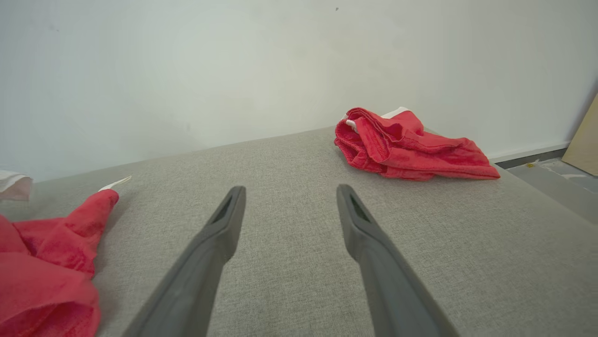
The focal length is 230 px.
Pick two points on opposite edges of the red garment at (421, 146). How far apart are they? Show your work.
Actual size ≈ 17.8 cm
Endpoints: (336, 138), (482, 152)
Apparent size = √((482 − 336)² + (152 − 138)²) = 147 px
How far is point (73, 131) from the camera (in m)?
0.505
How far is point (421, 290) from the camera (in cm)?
6.3
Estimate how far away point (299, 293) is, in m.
0.172
